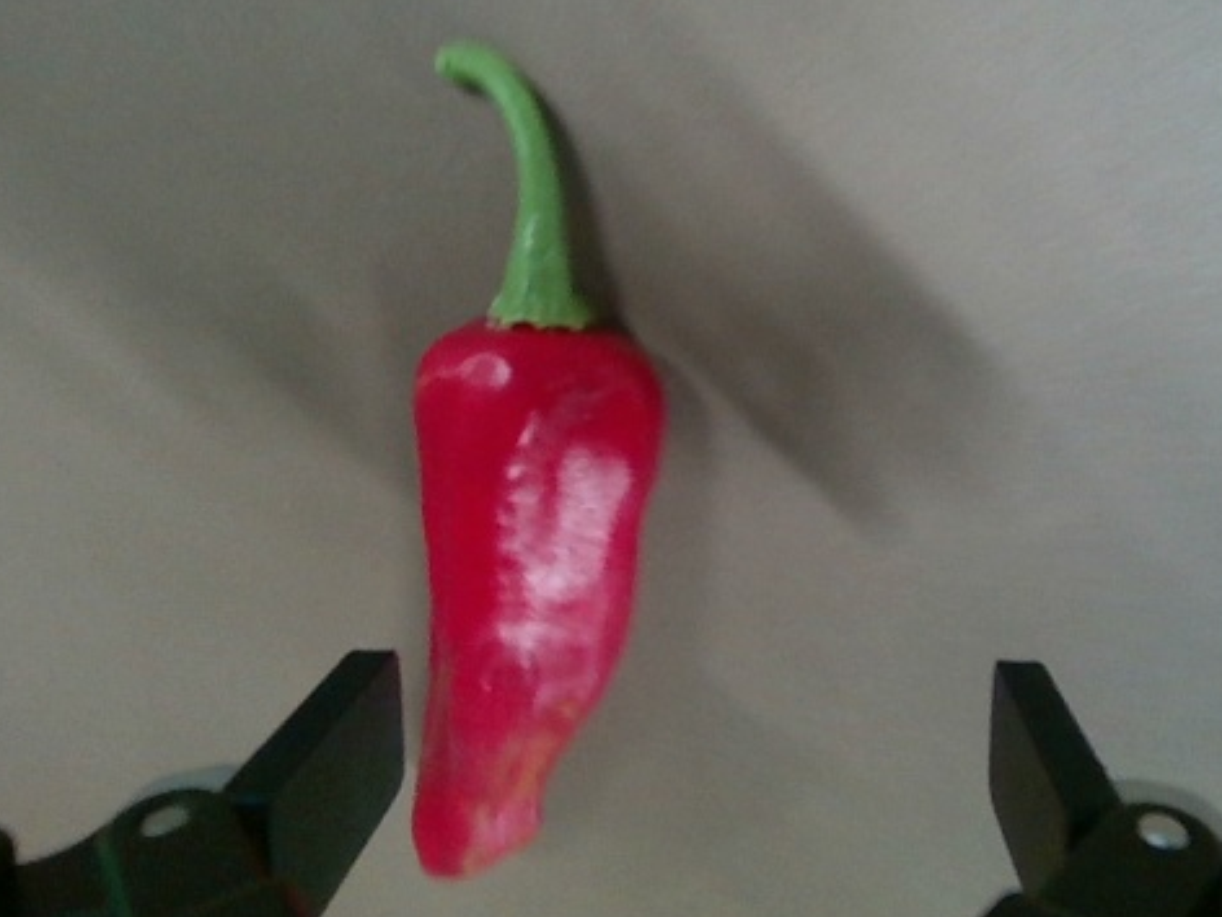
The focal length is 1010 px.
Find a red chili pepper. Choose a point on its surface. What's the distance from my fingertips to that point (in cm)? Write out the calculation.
Where the fingertips would meet: pixel (698, 717), depth ≈ 16.4 cm
Red chili pepper: pixel (534, 560), depth ≈ 16.3 cm
Forward = object depth - fingertip depth = 16.3 - 16.4 = -0.1 cm
Right of the fingertips ≈ -2.6 cm
Down from the fingertips ≈ -2.6 cm
Total distance = sqrt(forward^2 + right^2 + down^2) = sqrt((-0.1)^2 + (-2.6)^2 + (-2.6)^2) = 3.7 cm
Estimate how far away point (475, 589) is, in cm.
16.5
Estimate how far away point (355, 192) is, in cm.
18.2
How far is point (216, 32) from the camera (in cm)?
17.5
